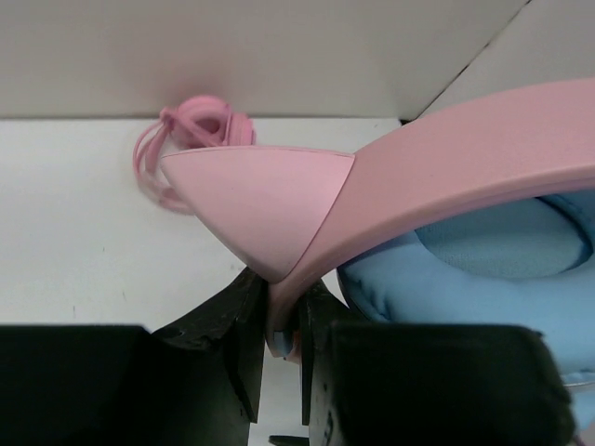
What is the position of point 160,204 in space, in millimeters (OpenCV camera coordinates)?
(-228, -36, 606)

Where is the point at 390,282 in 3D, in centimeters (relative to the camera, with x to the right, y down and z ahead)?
(2.5, 1.5, 9.6)

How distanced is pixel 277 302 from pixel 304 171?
0.129ft

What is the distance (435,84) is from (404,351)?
96.1 centimetres

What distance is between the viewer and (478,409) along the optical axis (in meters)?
0.030

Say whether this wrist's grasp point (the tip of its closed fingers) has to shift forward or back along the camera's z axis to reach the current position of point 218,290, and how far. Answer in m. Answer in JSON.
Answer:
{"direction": "forward", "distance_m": 0.436}

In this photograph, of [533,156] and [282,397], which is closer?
[533,156]

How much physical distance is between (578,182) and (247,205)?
7.0 cm

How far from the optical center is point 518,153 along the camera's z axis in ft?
0.224

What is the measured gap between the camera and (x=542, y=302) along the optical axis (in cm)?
9.1

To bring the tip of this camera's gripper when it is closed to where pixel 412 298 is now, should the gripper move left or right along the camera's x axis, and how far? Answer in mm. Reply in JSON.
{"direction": "right", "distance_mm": 35}

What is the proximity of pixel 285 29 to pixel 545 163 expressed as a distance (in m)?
0.598

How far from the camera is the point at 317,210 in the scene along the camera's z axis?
0.092m

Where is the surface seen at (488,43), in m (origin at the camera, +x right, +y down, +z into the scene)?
(0.411, -0.394, 0.777)

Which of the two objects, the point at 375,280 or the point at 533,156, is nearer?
the point at 533,156

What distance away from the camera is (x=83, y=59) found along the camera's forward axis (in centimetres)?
51.0

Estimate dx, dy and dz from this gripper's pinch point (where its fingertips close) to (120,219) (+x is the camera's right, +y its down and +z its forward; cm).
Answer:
(-27.1, -2.7, 42.0)

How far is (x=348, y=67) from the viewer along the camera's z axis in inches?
28.11

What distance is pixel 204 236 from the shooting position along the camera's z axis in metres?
0.614

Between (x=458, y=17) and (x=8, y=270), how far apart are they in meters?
0.843

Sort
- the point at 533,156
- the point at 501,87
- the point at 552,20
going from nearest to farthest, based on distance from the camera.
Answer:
the point at 533,156 < the point at 552,20 < the point at 501,87

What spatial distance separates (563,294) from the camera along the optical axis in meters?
0.091

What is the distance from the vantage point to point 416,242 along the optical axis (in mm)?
98

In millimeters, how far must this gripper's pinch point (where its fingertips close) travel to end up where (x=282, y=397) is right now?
474

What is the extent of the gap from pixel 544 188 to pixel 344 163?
0.145 feet

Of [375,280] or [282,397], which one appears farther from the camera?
[282,397]

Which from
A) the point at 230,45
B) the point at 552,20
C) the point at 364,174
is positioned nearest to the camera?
the point at 364,174
